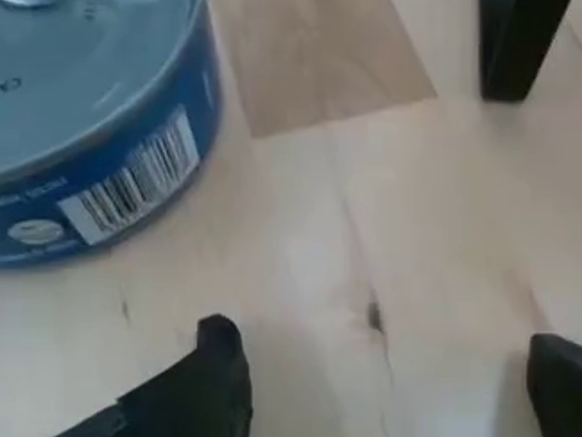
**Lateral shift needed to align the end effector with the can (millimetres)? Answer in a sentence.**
Taken left-right from the claw, the can is located 65 mm left.

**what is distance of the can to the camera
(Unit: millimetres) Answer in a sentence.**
Relative to the camera, the can sits at a depth of 90 mm.

